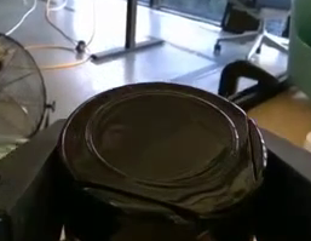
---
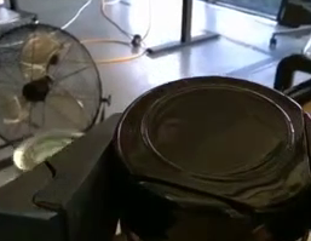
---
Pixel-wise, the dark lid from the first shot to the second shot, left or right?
right
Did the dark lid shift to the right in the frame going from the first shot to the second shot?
yes
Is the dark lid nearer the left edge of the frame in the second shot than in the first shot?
no
